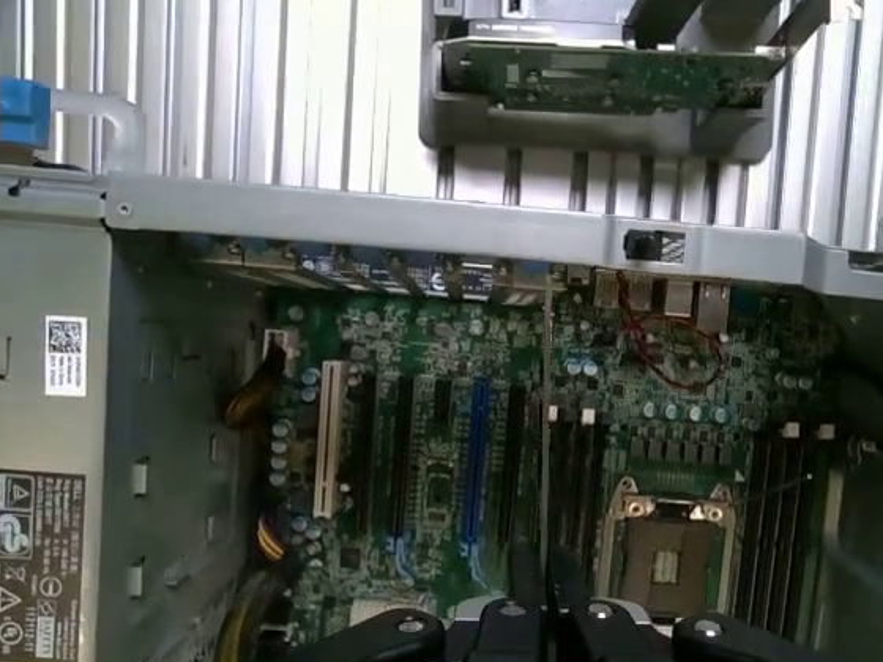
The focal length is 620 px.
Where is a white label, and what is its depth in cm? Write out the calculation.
Position in the image: (67, 331)
Endpoints: (65, 317), (65, 396)
Apparent size = 396 − 317 = 79 px
Physical size ≈ 2.6 cm
Distance from the camera = focal length × physical size ÷ apparent size = 620 × 2.6 ÷ 79 = 20.4 cm
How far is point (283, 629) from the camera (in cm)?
35.8
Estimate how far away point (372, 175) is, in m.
0.360
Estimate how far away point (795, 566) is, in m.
0.367
